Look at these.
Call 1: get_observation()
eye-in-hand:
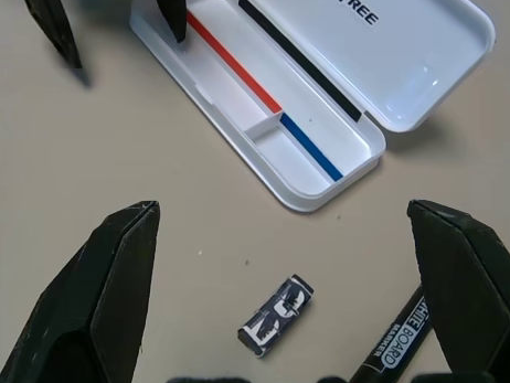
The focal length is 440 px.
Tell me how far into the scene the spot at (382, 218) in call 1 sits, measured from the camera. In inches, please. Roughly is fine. About 11 inches.
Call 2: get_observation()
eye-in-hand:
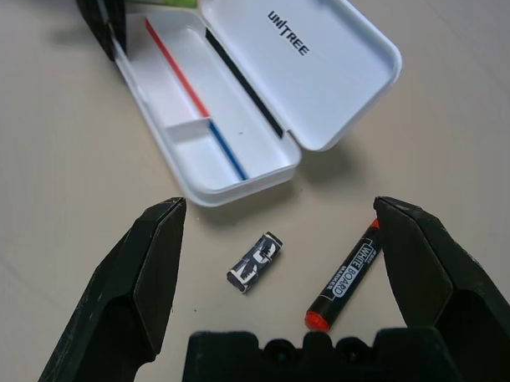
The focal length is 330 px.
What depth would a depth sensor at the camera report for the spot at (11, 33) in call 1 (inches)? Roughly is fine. About 11 inches.
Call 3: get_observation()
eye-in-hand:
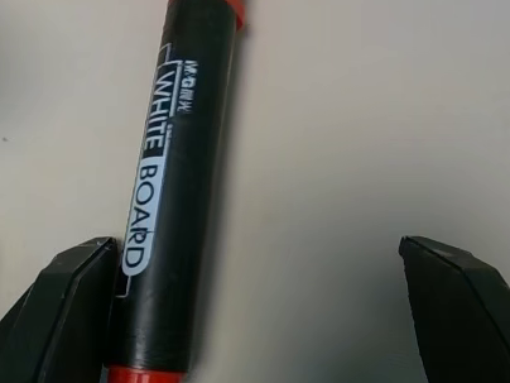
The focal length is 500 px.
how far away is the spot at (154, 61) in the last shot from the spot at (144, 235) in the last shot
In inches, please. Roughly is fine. About 2 inches.
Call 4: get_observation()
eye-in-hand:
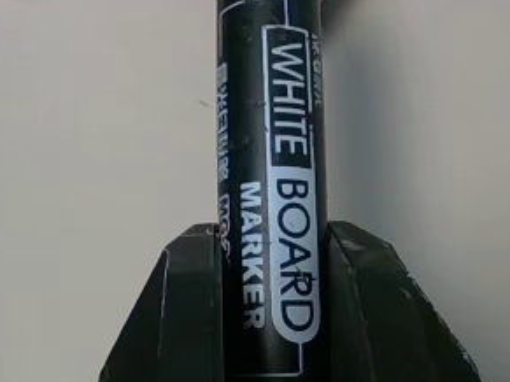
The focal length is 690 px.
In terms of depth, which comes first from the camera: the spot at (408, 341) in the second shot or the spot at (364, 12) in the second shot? The spot at (408, 341) in the second shot.
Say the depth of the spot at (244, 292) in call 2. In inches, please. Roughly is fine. About 9 inches.
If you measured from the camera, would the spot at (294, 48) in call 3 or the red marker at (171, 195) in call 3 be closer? The red marker at (171, 195) in call 3.
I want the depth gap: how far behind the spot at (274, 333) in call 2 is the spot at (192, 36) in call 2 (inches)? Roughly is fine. About 4 inches.
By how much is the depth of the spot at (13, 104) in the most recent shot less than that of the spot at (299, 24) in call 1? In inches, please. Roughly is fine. 4 inches.
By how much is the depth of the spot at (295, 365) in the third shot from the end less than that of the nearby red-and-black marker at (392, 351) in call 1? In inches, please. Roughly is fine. 6 inches.
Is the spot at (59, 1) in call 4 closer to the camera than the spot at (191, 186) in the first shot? Yes.
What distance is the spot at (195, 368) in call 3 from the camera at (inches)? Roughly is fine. About 4 inches.
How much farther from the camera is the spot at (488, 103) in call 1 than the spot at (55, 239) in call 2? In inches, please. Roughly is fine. 6 inches.
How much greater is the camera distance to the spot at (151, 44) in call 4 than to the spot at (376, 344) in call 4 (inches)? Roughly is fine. About 5 inches.
